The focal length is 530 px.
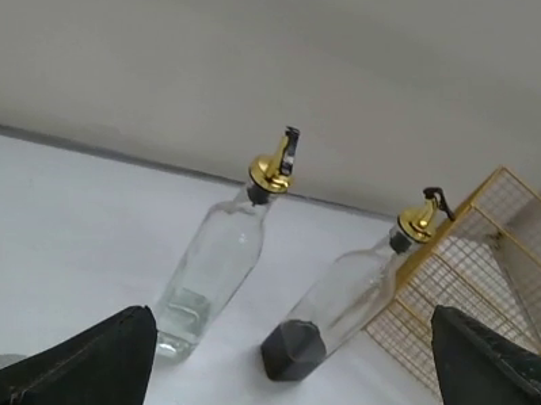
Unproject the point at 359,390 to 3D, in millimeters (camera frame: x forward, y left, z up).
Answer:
(634, -111, -234)

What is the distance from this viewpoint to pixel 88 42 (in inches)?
24.74

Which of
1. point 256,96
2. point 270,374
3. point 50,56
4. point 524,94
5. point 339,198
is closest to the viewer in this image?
point 270,374

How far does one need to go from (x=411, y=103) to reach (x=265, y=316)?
14.73 inches

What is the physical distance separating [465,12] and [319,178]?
315 millimetres

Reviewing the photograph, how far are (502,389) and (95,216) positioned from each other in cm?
60.1

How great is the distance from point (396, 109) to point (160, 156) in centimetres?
34.3

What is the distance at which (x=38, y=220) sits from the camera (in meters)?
0.601

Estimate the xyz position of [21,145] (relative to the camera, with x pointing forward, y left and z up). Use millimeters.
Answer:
(661, 294, 65)

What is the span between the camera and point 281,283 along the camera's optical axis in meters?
0.697

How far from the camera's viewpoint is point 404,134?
2.674ft

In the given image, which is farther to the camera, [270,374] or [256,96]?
[256,96]

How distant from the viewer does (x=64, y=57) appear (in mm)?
636

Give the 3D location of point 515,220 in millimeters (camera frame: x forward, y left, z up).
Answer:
(1047, -501, -35)

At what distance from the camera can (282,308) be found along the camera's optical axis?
66.9cm

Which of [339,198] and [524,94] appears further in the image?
[339,198]

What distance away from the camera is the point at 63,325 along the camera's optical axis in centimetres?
53.0

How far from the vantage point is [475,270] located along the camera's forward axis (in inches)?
36.69

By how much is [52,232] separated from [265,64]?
321mm

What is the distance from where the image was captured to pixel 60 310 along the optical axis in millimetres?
540

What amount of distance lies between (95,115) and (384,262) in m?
0.427

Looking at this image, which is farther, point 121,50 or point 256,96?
point 256,96

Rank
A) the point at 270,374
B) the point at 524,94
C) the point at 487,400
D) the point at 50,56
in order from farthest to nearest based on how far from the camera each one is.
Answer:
the point at 524,94, the point at 50,56, the point at 270,374, the point at 487,400
